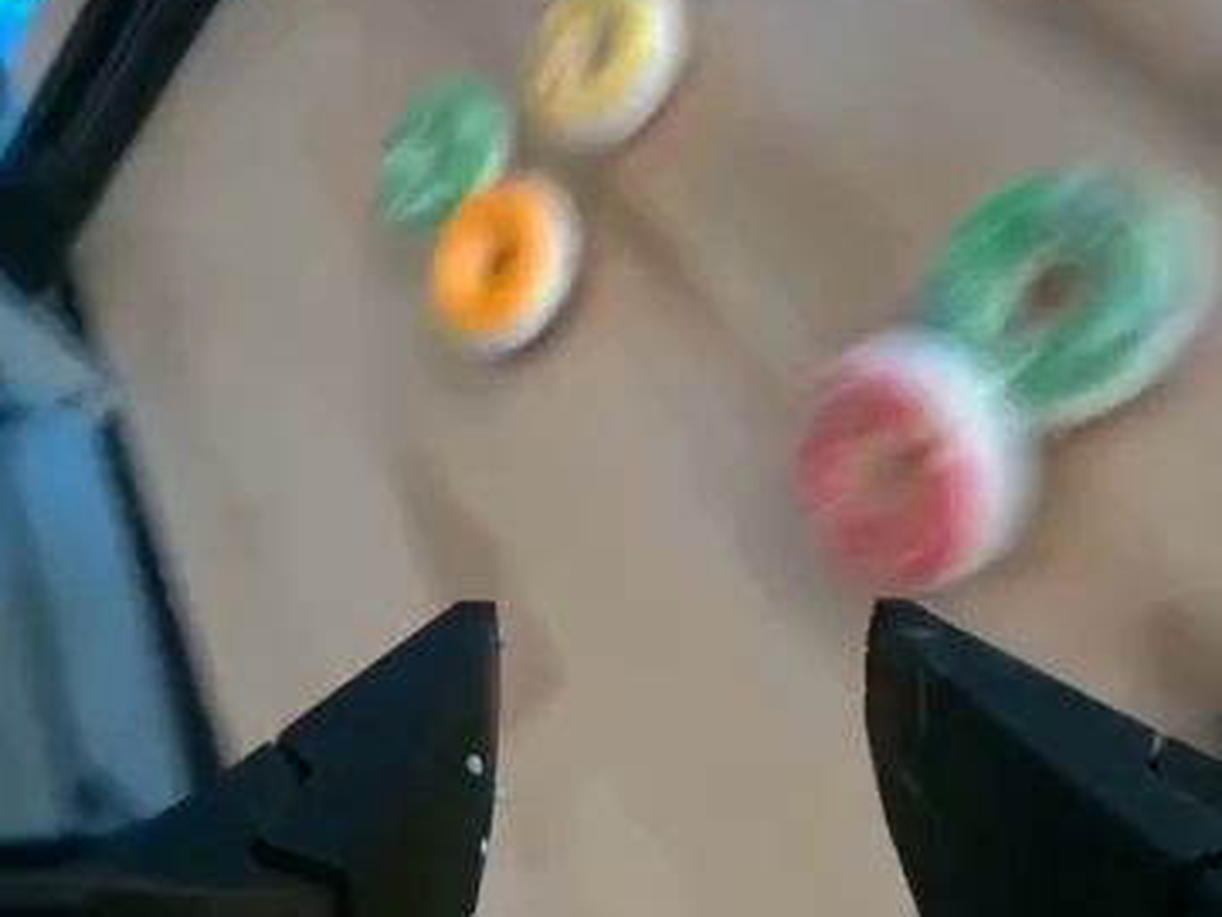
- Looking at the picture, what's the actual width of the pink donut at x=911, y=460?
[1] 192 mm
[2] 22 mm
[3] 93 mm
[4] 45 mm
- 4
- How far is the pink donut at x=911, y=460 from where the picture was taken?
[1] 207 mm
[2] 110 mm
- 1
